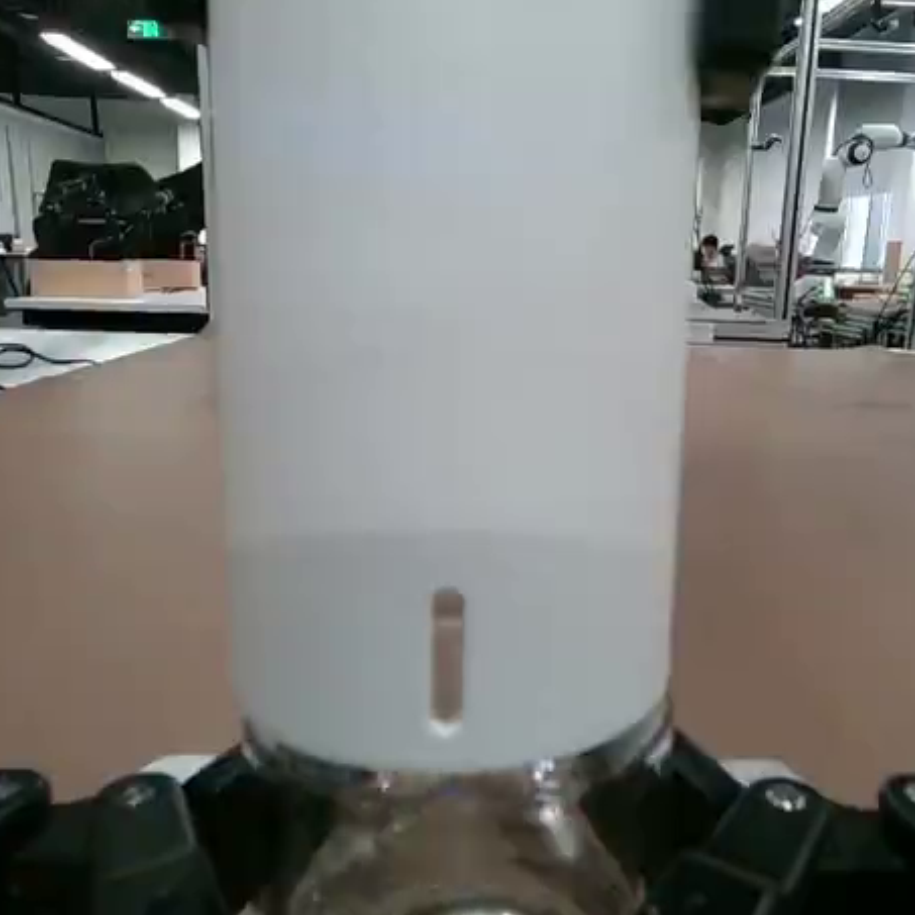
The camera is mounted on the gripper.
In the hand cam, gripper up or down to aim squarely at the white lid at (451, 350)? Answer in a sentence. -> In this camera frame, the fingers aim at the white lid at (451, 350) once they move up.
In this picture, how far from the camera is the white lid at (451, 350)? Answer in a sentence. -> Looking through the camera, the white lid at (451, 350) is about 9.0 cm away.
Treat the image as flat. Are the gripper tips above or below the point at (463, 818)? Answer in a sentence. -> In the image, the gripper tips are above the point at (463, 818).
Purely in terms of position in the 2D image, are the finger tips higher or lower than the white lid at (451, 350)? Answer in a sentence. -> The finger tips are lower in the 2D image.
